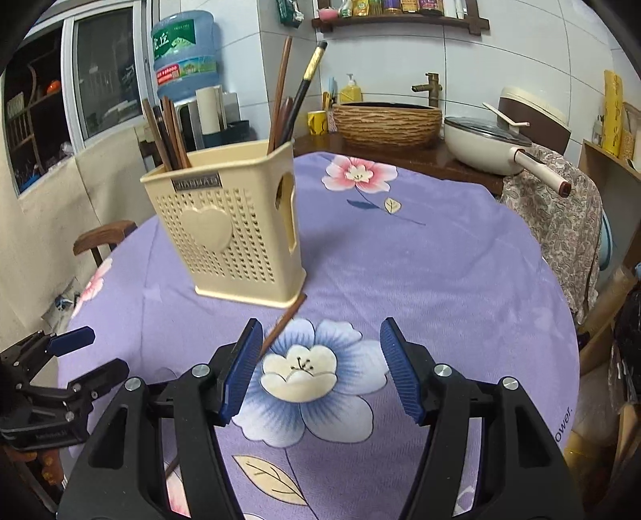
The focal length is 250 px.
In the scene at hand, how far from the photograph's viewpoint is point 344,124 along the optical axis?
697 mm

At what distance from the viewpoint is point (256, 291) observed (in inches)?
9.83

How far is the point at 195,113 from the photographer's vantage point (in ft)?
2.178

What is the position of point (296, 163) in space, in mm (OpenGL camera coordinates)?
(-57, 231, -569)

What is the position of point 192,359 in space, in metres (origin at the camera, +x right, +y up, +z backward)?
(-0.126, -0.100, -0.205)

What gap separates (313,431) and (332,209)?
13.08 inches

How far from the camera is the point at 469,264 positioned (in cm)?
26.4

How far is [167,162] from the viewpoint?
0.690 ft

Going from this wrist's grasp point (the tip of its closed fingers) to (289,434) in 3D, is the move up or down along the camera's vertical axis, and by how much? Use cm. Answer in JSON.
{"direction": "down", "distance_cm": 9.5}

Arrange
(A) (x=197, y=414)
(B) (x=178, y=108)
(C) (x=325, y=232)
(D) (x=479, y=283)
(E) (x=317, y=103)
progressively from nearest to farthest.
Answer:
(A) (x=197, y=414), (D) (x=479, y=283), (C) (x=325, y=232), (B) (x=178, y=108), (E) (x=317, y=103)

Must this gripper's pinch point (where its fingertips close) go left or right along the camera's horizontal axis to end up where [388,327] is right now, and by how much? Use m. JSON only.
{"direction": "right", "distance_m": 0.031}

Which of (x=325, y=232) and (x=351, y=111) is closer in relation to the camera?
(x=325, y=232)

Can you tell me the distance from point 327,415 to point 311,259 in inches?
7.59

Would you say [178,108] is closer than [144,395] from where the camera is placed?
No

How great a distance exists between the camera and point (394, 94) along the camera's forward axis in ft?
2.872

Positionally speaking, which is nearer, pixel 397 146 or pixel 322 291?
pixel 322 291

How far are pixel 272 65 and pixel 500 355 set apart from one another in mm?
1033

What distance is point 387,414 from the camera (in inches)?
6.01

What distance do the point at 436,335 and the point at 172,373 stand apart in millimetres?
255

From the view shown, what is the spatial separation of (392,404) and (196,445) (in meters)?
0.157

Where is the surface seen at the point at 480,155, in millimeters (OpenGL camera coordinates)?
(415, 268, -500)

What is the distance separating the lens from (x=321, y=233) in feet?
1.163

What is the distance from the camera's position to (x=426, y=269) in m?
0.271

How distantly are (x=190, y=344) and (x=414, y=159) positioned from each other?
0.683 m

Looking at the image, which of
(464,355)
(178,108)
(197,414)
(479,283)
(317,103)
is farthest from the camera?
(317,103)

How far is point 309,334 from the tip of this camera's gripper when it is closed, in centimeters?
10.1

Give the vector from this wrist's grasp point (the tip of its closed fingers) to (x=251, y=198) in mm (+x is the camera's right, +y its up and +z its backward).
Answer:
(-52, 81, -46)
